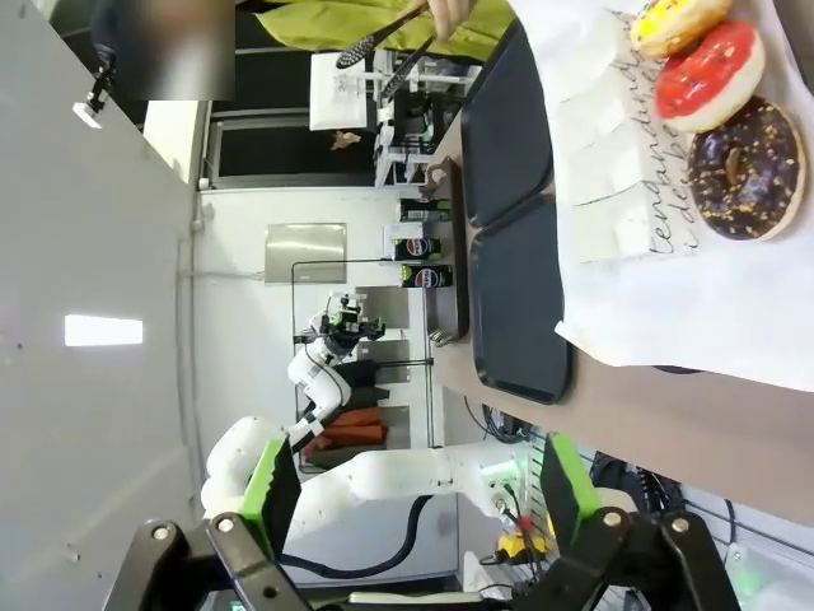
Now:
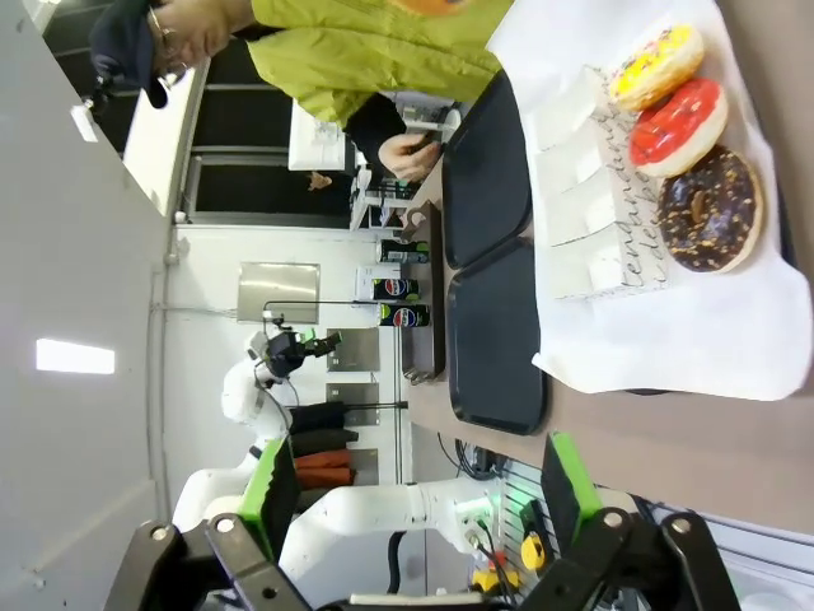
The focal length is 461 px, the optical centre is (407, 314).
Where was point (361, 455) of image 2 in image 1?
[393, 412]
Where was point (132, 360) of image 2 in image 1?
[162, 329]
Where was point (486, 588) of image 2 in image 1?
[512, 555]
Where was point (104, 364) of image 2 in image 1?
[133, 335]
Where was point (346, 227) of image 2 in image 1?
[371, 184]
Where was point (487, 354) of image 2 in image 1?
[511, 317]
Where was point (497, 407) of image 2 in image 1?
[522, 374]
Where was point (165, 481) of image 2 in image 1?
[199, 447]
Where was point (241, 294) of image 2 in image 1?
[268, 256]
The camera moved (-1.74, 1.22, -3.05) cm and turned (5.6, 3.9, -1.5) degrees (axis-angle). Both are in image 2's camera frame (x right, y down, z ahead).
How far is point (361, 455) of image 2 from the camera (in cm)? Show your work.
In image 1: (393, 412)
Lens distortion: small
Without the rotation = (393, 412) rotated by (-5.6, -3.9, 1.5) degrees = (357, 460)
Shift in y = 460 − 455 = 5 px, too small to triangulate
Depth ≈ 467.8 cm
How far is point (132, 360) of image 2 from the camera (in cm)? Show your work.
In image 1: (162, 329)
Lens distortion: too large to triangulate
Depth ≈ 370.9 cm
